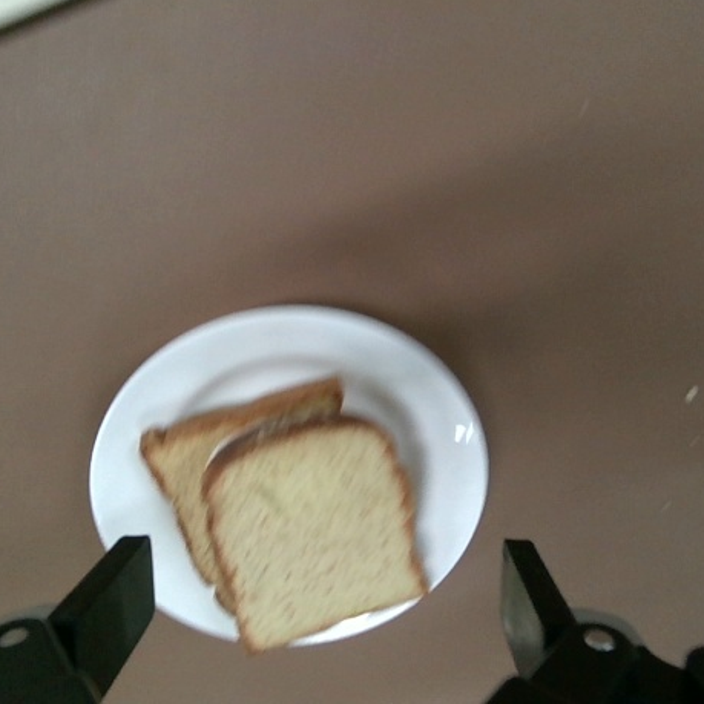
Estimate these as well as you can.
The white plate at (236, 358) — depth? around 31.8 centimeters
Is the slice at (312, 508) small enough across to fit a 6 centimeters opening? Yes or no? no
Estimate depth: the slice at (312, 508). around 30.6 centimeters
